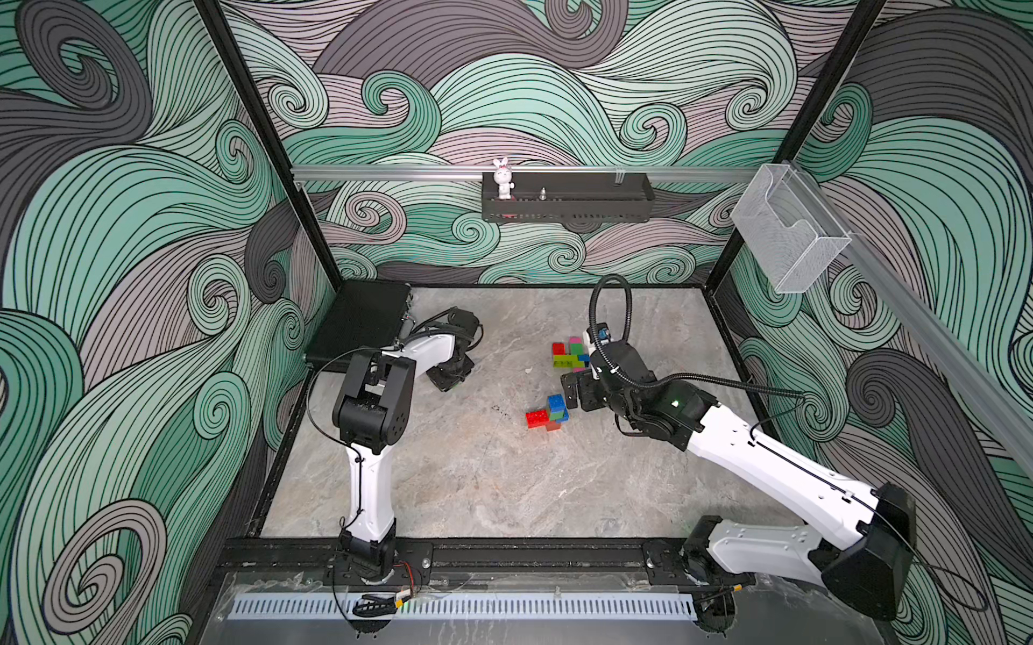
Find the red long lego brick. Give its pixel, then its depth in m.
(537, 418), 0.886 m
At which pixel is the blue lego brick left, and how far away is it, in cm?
(556, 401), 85.0 cm
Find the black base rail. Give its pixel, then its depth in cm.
(616, 561), 76.4 cm
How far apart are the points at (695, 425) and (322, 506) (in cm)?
75.4
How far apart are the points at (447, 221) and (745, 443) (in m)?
0.89
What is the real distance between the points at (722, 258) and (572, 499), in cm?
83.7
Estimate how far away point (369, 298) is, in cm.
114.1
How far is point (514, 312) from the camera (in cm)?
117.3
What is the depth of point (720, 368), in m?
1.05
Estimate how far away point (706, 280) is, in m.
1.25
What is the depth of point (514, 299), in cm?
120.4
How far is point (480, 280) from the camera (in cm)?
126.7
